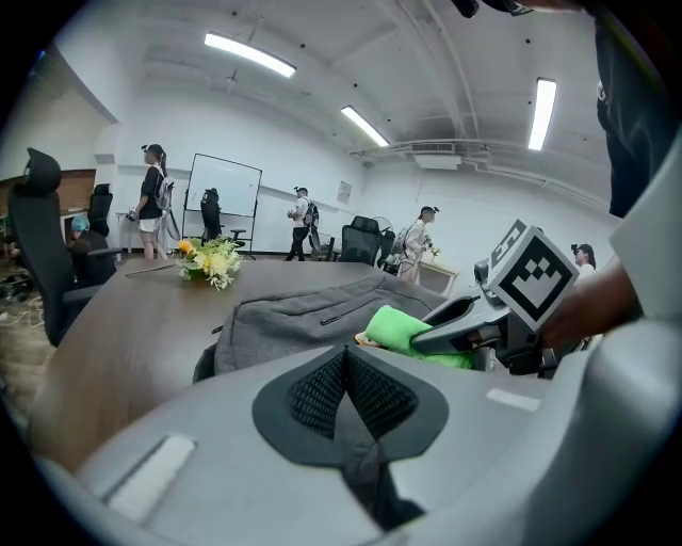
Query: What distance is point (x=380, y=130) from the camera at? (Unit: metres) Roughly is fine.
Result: That's 2.80 m.
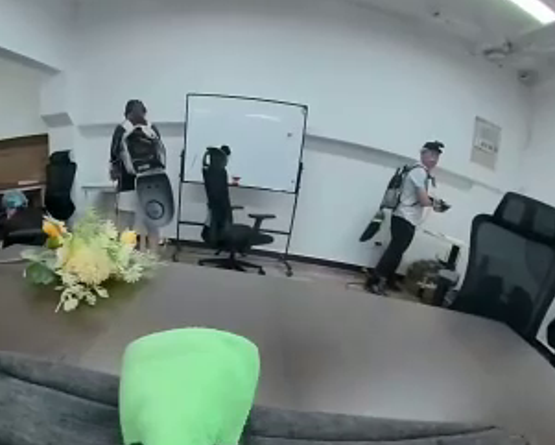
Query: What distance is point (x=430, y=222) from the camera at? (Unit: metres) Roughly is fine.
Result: That's 3.49 m.
